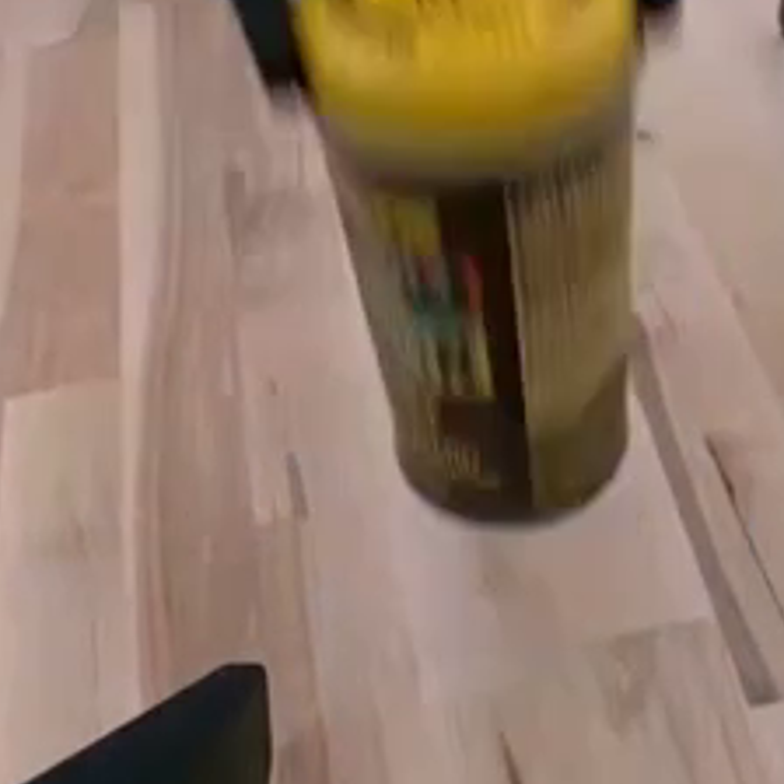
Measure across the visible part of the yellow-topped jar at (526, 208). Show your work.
Actual size ≈ 4.2 cm
Edges: (341, 208), (628, 208)
Apparent size = 628 − 341 = 287 px
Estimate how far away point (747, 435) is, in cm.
37.4
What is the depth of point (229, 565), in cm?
36.5
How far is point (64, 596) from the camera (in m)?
0.363
